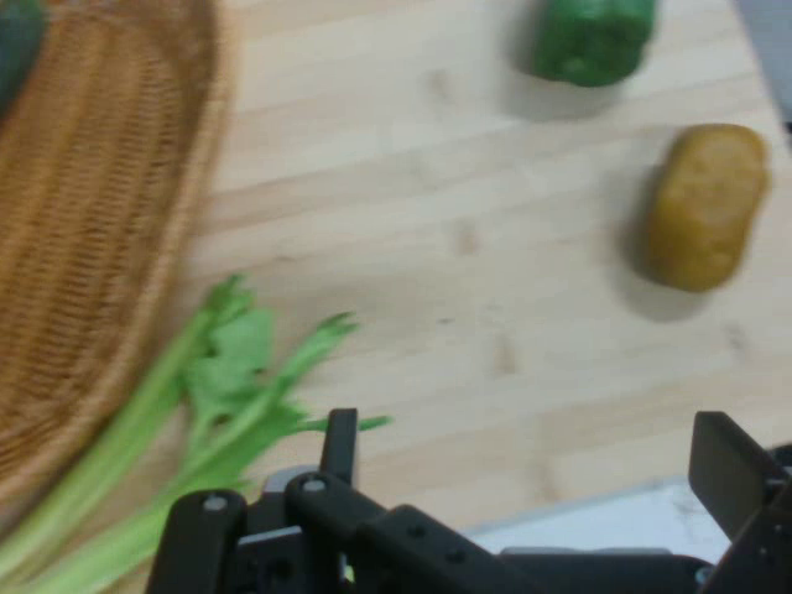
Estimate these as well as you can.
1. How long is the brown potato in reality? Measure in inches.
approx. 3.5 inches
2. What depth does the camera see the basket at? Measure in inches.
approx. 16.5 inches
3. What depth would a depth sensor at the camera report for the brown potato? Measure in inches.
approx. 15.0 inches
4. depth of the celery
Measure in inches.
approx. 15.4 inches
